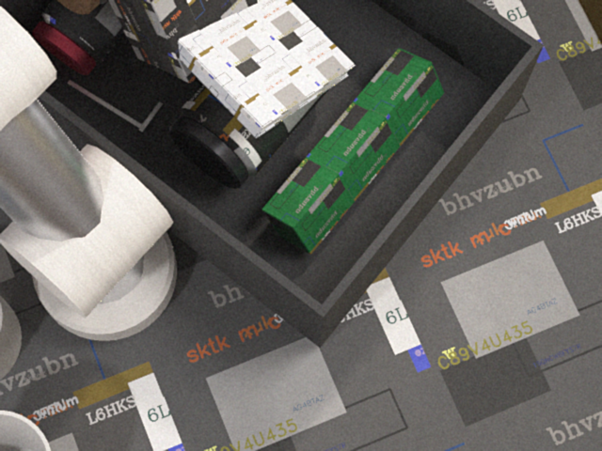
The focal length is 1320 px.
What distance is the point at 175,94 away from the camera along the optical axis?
121.6 cm

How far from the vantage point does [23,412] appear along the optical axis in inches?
44.56

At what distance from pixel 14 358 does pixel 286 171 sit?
0.958 feet

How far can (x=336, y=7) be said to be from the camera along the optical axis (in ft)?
4.079

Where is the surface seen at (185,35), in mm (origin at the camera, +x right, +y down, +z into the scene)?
(-94, -155, 1069)

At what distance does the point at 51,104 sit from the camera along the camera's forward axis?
42.77 inches

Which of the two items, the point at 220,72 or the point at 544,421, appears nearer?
the point at 220,72

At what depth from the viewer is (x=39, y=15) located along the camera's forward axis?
1213mm

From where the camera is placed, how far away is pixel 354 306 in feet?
3.811

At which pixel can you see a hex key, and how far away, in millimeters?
(116, 111), 1204 millimeters

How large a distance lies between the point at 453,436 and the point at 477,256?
163 millimetres

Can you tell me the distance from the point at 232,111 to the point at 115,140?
18.0 cm

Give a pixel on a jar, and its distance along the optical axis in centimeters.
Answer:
(79, 35), 116.3 centimeters

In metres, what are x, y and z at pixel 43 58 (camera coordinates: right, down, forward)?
(-0.174, -0.113, 0.888)

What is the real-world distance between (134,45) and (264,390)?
1.038 feet

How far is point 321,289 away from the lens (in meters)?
1.163

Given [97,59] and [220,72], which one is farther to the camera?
[97,59]

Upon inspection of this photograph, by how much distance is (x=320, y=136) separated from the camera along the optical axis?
47.45 inches
